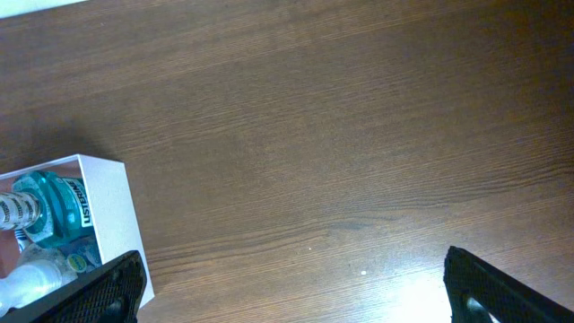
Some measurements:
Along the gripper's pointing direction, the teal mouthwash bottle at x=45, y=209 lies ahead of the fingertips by 15.9cm.
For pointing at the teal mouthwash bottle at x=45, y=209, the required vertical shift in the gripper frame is down.
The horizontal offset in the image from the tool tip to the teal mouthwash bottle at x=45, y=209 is 23.1cm to the left.
